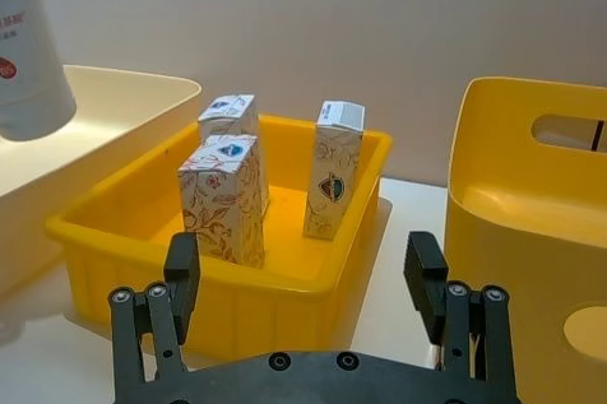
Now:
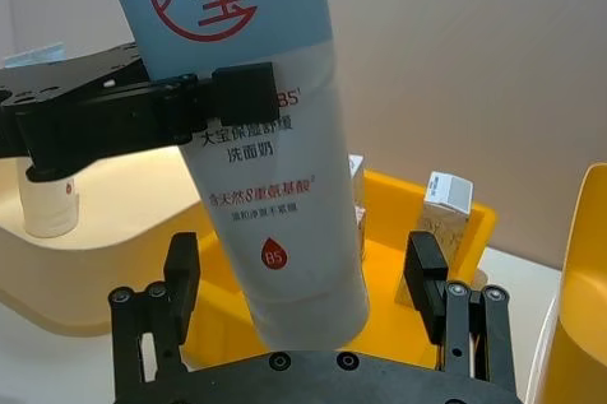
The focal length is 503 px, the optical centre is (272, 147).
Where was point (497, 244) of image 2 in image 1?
[399, 174]
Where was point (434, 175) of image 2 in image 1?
[326, 103]
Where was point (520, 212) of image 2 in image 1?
[416, 138]
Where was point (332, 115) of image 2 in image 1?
moved
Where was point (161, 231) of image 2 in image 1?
[39, 189]
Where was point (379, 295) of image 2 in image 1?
[287, 232]
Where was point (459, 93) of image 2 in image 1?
[345, 28]
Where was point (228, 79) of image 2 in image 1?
moved
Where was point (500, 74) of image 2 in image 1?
[380, 3]
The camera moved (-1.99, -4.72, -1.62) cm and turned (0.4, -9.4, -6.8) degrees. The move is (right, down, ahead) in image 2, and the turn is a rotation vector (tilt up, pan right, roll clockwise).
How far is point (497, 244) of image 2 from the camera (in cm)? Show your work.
In image 1: (399, 174)
Lens distortion: small
With the camera's turn undone = (399, 174) rotated by (-0.4, 9.4, 6.8) degrees = (487, 200)
Shift in y = 200 - 244 = -44 px
Pixels from centre = 200 - 147 = 53 px
Depth = (focal length * move down - pixels from centre * move ahead) / shift = (503 * (-4.72) - 53 * (-1.62)) / (-44) = (-2374.16 - (-85.86)) / (-44) = -2288.3 / (-44) = 52.0 cm
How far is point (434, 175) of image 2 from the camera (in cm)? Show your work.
In image 1: (326, 103)
Lens distortion: small
With the camera's turn undone = (326, 103) rotated by (-0.4, 9.4, 6.8) degrees = (416, 117)
Shift in y = 117 - 175 = -58 px
Pixels from centre = 117 - 147 = -30 px
Depth = (focal length * move down - pixels from centre * move ahead) / shift = (503 * (-4.72) - (-30) * (-1.62)) / (-58) = (-2374.16 - 48.6) / (-58) = -2422.76 / (-58) = 41.8 cm
